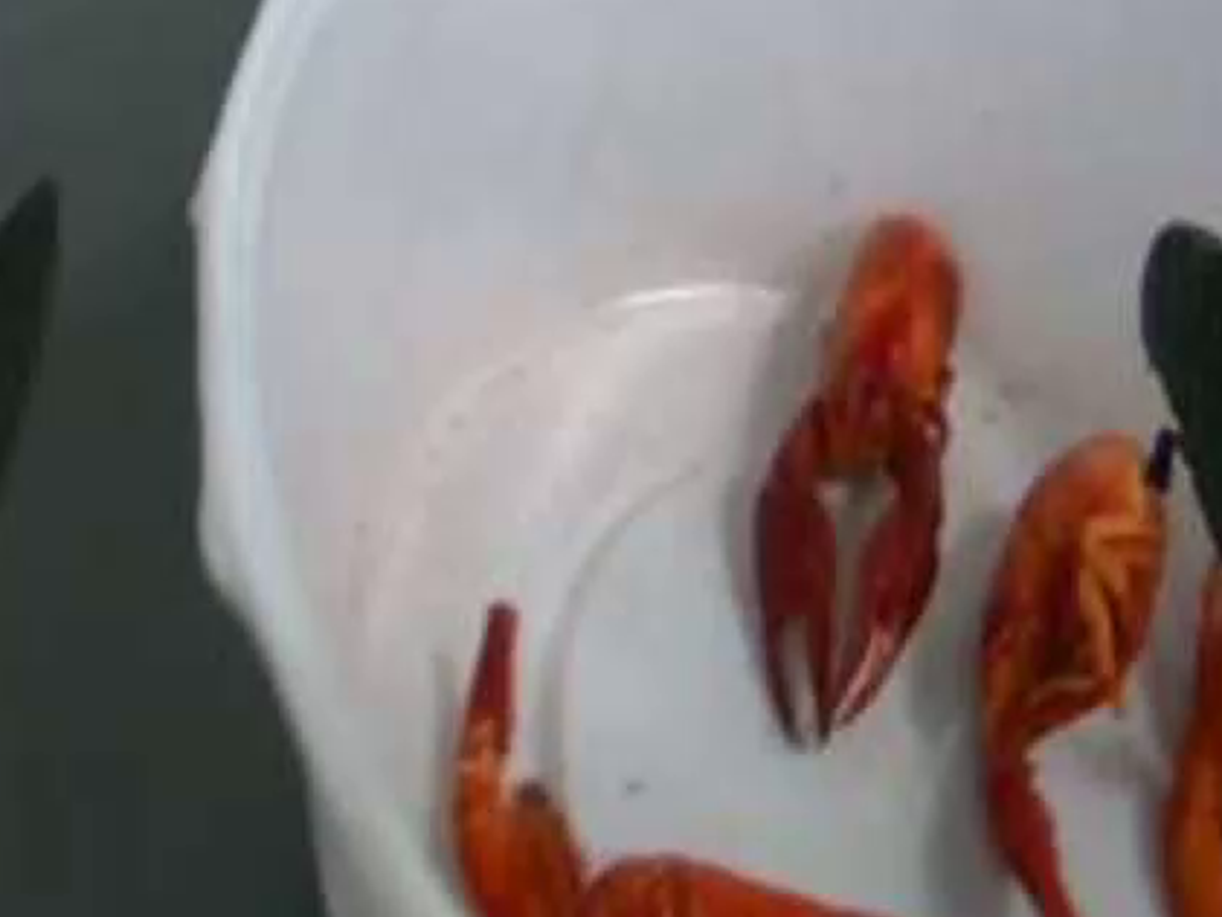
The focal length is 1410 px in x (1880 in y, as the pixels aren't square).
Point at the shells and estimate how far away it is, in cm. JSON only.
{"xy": [866, 471], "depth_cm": 27.8}
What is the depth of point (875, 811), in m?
0.253
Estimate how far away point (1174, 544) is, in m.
0.280
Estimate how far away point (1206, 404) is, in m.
0.121
